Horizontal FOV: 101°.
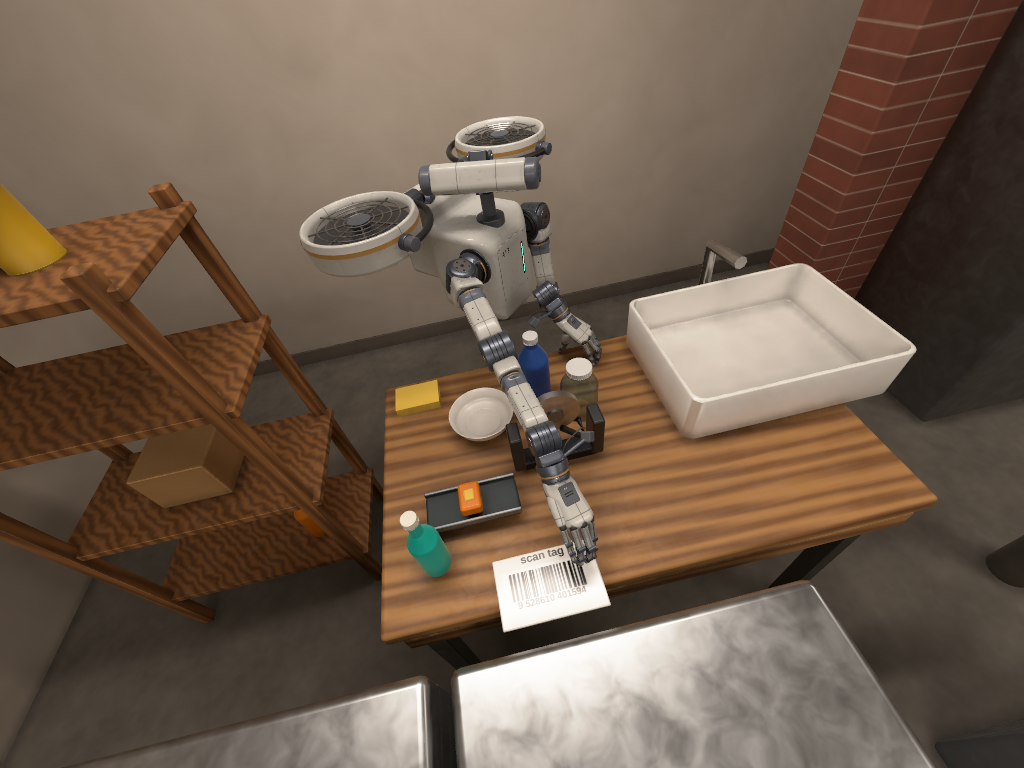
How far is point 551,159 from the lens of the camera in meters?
2.144

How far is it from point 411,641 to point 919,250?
235.9 cm

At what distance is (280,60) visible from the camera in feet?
5.518

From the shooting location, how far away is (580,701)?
0.686 metres

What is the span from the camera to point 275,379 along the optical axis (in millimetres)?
2679

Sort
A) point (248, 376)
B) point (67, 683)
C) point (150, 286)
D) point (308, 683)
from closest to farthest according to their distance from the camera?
point (248, 376), point (308, 683), point (67, 683), point (150, 286)

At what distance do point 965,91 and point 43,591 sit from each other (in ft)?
12.640

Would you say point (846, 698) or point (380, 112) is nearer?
point (846, 698)

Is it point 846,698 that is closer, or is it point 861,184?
point 846,698

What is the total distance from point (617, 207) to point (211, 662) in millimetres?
2804

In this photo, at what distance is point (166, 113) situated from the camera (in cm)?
172.9

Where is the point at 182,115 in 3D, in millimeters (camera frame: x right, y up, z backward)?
(-1356, 1105, -1743)

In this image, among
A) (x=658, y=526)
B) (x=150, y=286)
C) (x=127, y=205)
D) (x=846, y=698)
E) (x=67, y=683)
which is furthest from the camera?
(x=150, y=286)

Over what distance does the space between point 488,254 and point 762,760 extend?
1.133 m

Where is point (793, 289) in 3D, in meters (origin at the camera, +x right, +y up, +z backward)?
(0.884, 0.297, -1.330)

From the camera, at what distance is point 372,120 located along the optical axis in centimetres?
188.2

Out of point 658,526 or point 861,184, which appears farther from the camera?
point 861,184

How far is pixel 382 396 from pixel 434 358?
1.293 ft

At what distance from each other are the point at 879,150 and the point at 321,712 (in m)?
2.260

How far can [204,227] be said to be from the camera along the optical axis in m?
2.057

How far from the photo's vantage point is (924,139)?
4.917 ft

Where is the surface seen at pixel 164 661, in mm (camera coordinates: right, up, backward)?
(-1337, -1067, -1629)

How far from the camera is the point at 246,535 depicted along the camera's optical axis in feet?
5.497
